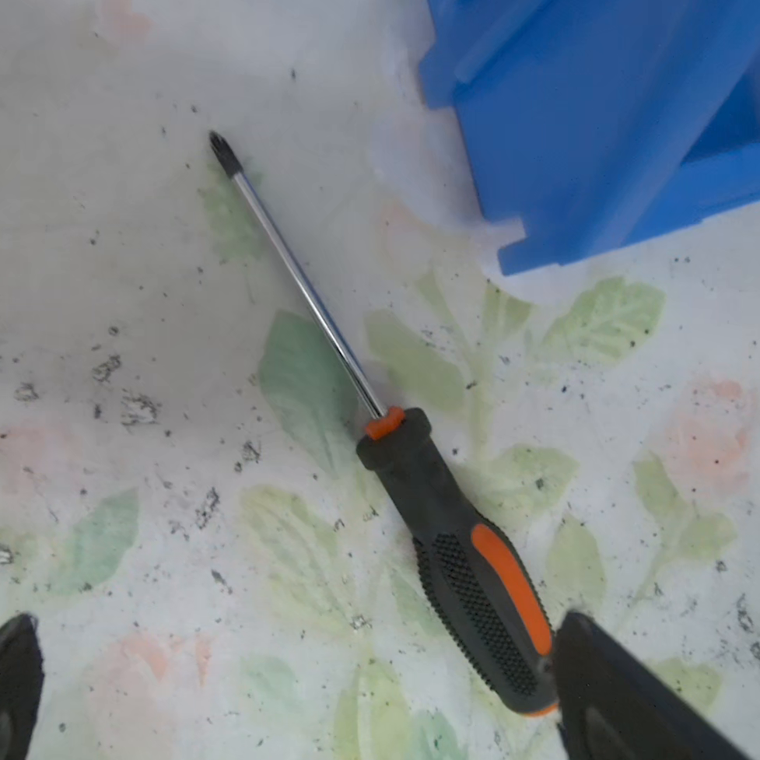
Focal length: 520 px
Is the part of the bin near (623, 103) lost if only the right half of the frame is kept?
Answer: no
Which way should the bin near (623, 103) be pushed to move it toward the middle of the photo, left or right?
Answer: left
